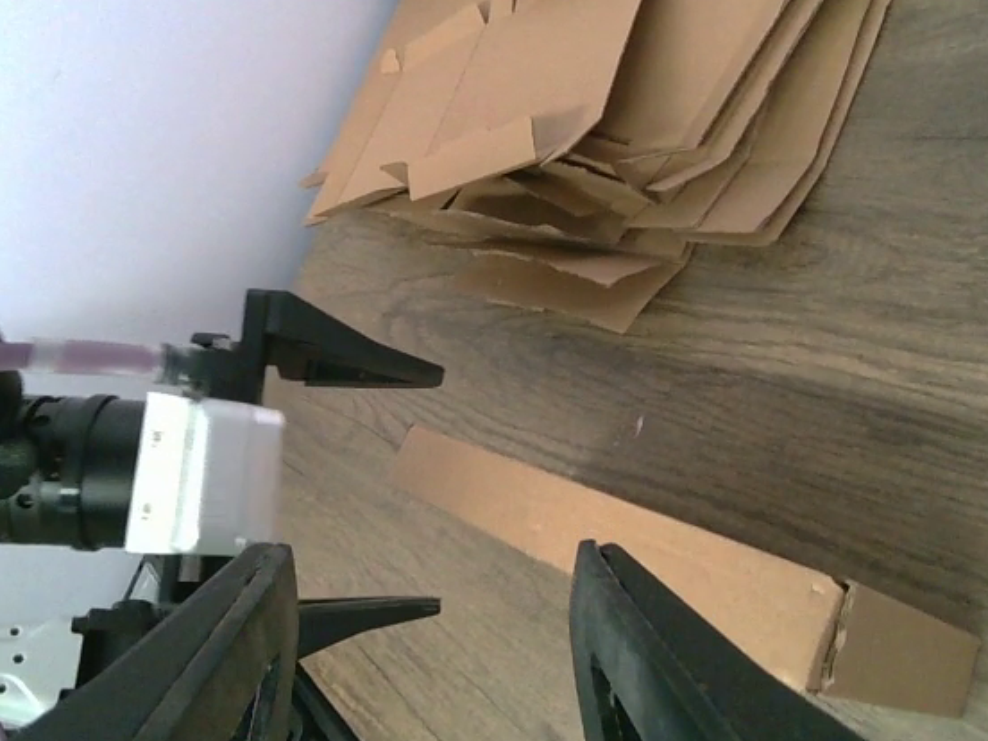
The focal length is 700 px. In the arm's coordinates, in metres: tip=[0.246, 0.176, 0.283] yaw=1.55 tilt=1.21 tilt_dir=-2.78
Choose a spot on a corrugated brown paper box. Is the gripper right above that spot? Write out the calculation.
Corrugated brown paper box: at (829, 636)
Going straight down, the gripper lands at: (852, 701)
Error right in the image ≈ 0.006 m (measured parallel to the ground, though from here the point appears left of the landing spot)
Error up in the image ≈ 0.012 m
Image right, in the arm's axes = (cos(yaw), sin(yaw)) = (cos(1.55), sin(1.55)) = (0.021, 1.000)
Image up, in the arm's axes = (-sin(yaw), cos(yaw)) = (-1.000, 0.021)
Move = error right · image right + error up · image up = 0.006 · (0.021, 1.000) + 0.012 · (-1.000, 0.021) = (-0.012, 0.006) m
Target = tip + move = (0.246, 0.176) + (-0.012, 0.006) = (0.234, 0.182) m
Length of the move = √((-0.012)² + 0.006²) = 0.013 m
Lined up (within 0.02 m)? 0.013 < 0.02, so yes
